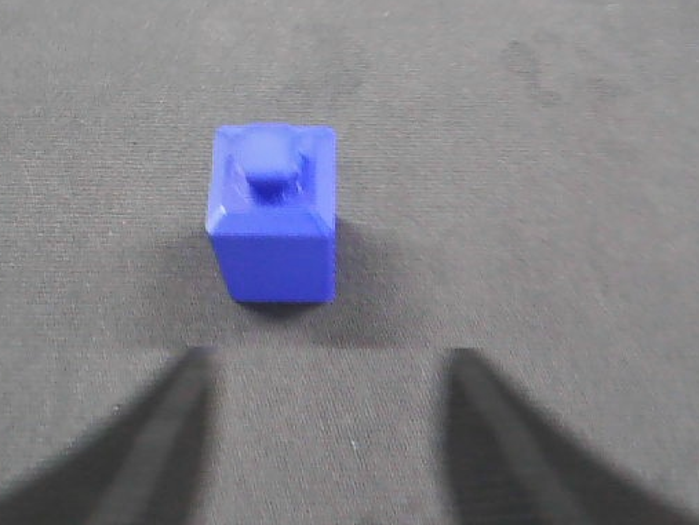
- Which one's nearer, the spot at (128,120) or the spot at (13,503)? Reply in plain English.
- The closer one is the spot at (13,503).
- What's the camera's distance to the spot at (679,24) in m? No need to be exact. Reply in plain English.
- The depth is 0.38 m.
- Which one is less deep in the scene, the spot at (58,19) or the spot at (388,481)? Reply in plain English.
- The spot at (388,481) sits closer.
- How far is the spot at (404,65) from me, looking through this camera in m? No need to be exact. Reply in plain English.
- 0.36 m.
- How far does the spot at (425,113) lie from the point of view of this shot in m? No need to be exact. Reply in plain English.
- About 0.35 m.
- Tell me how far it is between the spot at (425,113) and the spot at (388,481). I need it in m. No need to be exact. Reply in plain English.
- Around 0.18 m, point to point.
